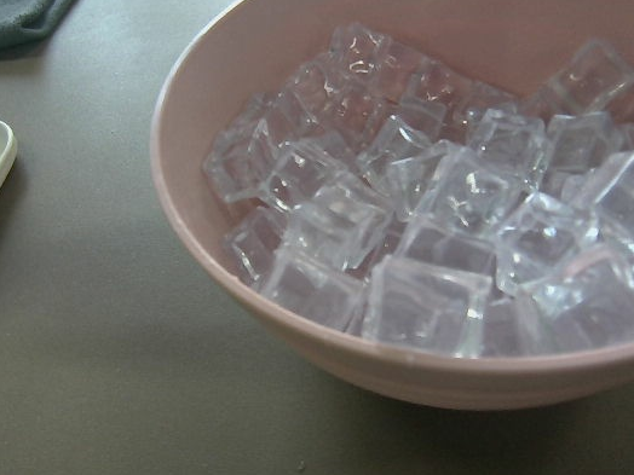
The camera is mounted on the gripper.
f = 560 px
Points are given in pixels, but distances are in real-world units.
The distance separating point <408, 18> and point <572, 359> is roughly 186 mm.
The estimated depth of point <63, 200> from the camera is 314 mm.
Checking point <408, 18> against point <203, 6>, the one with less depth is point <408, 18>.
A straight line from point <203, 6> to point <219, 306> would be 272 mm long.
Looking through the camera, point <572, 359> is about 114 mm away.
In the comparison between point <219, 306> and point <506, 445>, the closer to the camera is point <506, 445>.
